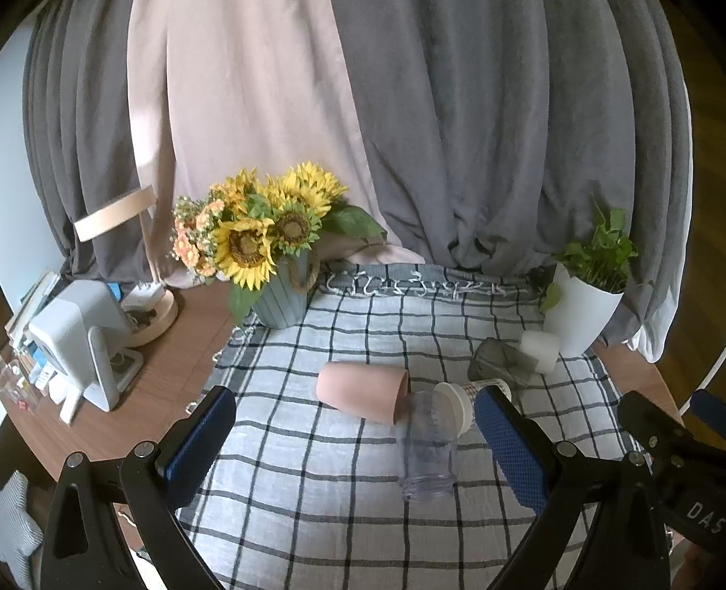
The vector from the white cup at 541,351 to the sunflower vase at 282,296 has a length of 17.0 inches.
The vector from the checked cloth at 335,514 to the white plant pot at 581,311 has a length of 18.4 inches.
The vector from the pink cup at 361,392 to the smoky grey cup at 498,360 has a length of 8.3 inches.
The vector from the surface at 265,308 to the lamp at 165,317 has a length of 9.7 inches.
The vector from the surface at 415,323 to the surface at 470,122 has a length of 14.9 inches.
